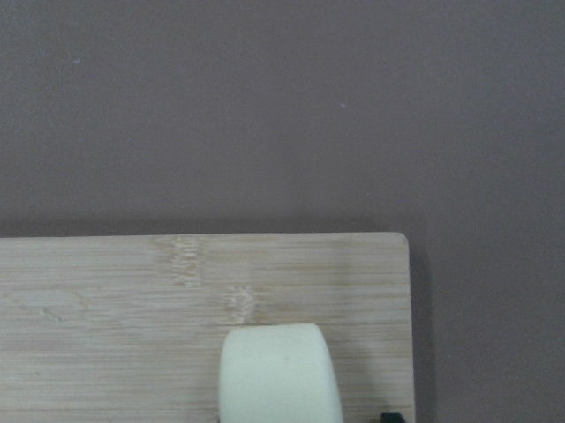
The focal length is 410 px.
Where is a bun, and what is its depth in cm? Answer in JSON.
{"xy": [279, 374], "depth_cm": 13.0}
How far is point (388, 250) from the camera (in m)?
0.15
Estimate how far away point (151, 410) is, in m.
0.15
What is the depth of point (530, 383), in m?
0.17
